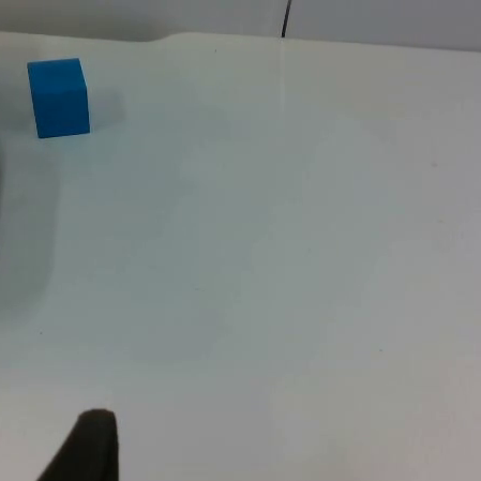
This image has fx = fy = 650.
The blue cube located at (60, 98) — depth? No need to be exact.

Depth: 0.58 metres.

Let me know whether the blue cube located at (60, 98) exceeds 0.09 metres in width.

no

